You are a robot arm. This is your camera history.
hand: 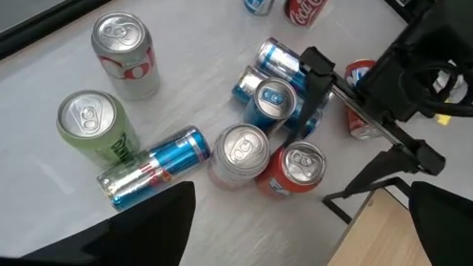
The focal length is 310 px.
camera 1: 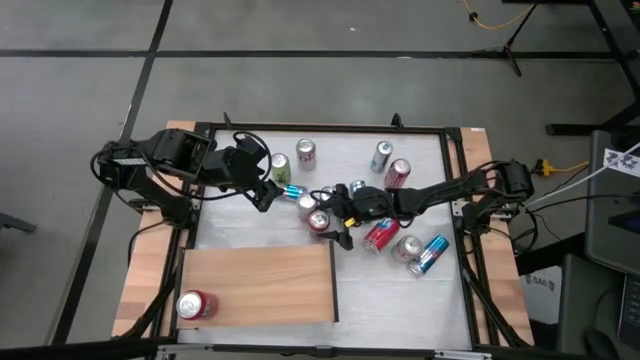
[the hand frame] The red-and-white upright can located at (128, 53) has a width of 0.066m.
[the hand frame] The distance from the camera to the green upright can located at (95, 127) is 0.309m.
